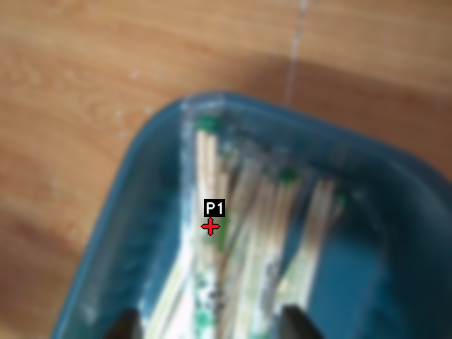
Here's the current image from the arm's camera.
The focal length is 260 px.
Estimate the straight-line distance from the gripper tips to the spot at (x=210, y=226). 6.8 cm
